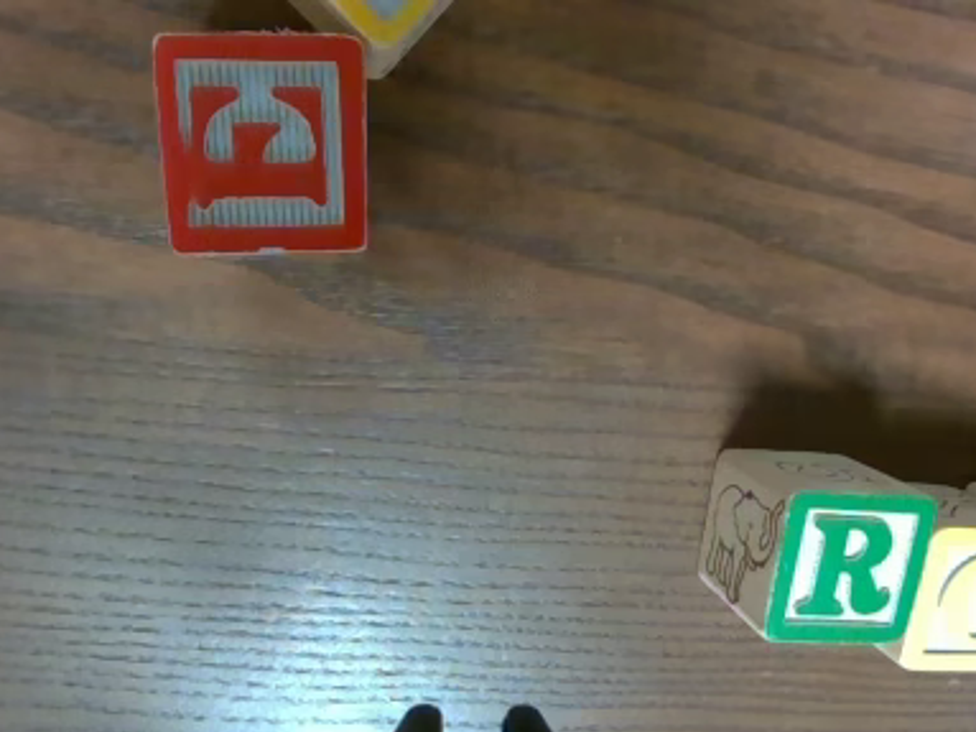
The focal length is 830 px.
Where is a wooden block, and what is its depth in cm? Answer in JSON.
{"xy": [819, 526], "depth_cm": 14.9}
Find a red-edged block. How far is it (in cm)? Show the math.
Pixel: (263, 93)
Opposite edges: (161, 144), (365, 144)
Span in the image = 365 − 161 = 204 px
Actual span ≈ 2.9 cm
Distance from the camera = focal length × actual span ÷ span in the image = 830 × 2.9 ÷ 204 = 11.8 cm
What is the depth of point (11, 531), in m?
0.157
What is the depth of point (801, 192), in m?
0.163
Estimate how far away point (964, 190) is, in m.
0.168
